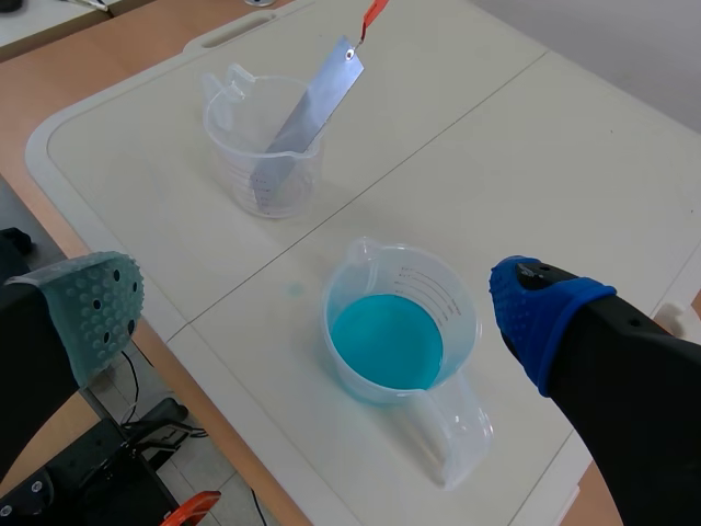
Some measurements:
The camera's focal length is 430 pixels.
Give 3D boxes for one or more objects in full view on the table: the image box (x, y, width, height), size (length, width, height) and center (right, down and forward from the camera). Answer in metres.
- clear plastic measuring cup: [322, 238, 171, 252], [0.146, 0.090, 0.089], [0.044, 0.064, 0.290] m

